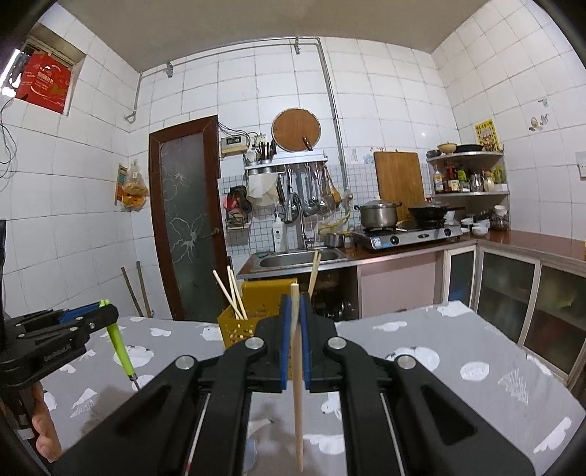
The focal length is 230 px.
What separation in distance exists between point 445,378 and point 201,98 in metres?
2.128

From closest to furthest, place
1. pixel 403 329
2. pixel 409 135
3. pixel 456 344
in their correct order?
pixel 456 344 < pixel 403 329 < pixel 409 135

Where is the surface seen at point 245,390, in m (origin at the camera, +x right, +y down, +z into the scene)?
(-0.014, 0.043, 0.053)

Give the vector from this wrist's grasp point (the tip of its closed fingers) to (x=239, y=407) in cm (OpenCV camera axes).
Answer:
(-1.5, 0.6, -8.4)

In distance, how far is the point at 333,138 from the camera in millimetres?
1585

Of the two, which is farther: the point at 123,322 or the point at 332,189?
the point at 332,189

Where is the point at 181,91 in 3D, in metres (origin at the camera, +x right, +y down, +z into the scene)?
(-0.972, -1.292, 1.467)

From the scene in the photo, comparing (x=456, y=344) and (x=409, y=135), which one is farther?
(x=409, y=135)

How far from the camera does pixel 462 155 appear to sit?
1.314 m

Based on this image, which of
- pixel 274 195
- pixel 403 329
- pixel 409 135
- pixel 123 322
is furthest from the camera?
pixel 409 135

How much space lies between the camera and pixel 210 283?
1692mm

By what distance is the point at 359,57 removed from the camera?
150.4 cm

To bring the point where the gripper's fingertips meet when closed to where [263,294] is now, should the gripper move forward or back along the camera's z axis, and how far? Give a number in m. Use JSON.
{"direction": "forward", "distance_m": 0.273}

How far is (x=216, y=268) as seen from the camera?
167.6 cm

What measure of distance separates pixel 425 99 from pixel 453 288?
5.631 feet

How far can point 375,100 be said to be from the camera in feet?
5.119

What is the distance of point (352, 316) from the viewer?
1.241 m

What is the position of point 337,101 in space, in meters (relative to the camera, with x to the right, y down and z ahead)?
(0.354, -1.118, 1.549)

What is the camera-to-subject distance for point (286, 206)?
1.554m

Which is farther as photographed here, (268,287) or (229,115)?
(229,115)

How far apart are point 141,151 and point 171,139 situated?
31.6 centimetres

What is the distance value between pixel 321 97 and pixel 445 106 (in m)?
1.329

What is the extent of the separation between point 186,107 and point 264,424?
2.047m

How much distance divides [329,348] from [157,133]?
2.079 meters

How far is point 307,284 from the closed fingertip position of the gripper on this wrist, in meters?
1.069

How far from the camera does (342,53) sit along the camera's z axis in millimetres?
1494

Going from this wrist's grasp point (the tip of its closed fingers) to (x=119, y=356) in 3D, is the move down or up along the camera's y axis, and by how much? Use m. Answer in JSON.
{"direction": "down", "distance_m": 0.077}
